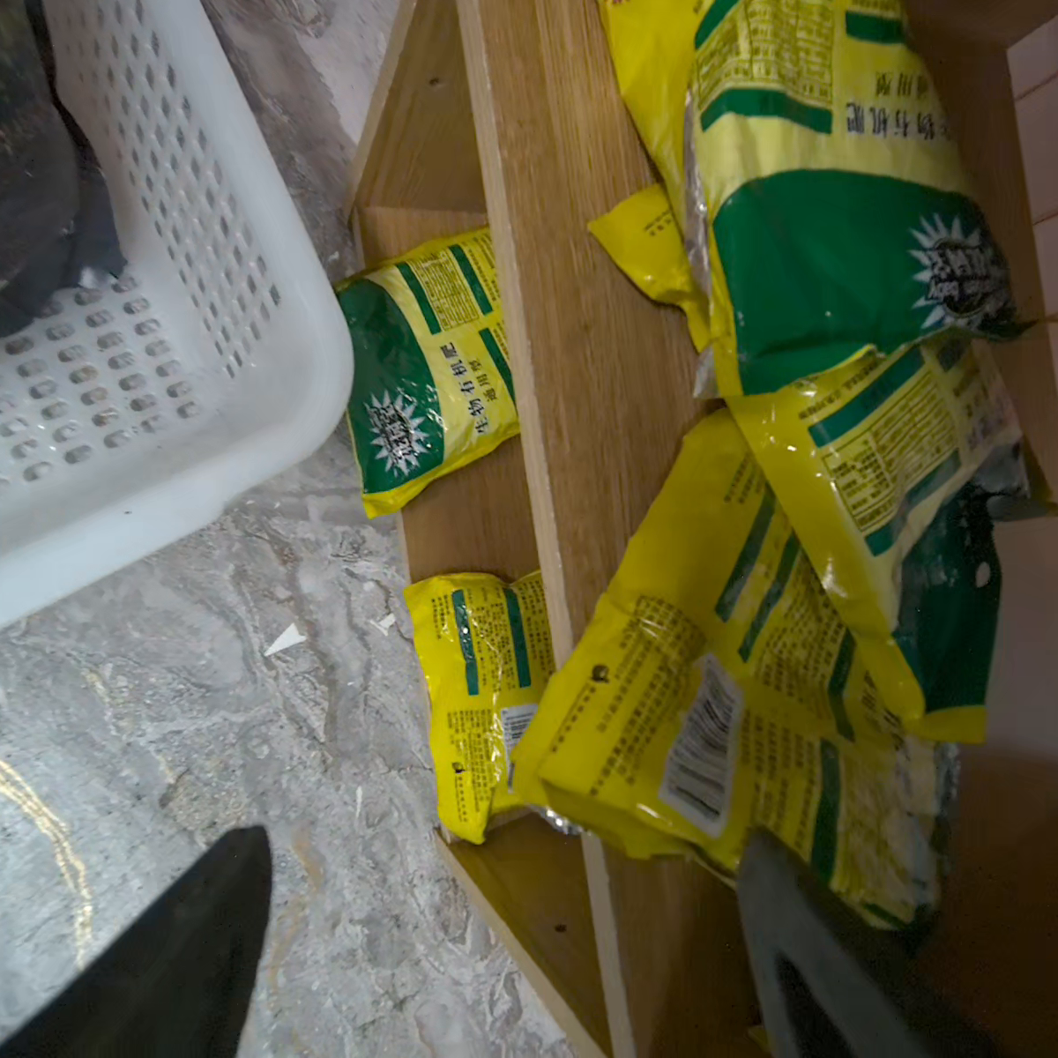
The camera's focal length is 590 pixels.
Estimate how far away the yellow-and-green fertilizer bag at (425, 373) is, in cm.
27.3
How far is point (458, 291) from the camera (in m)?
0.29
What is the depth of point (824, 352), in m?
0.14
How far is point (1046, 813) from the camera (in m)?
0.23
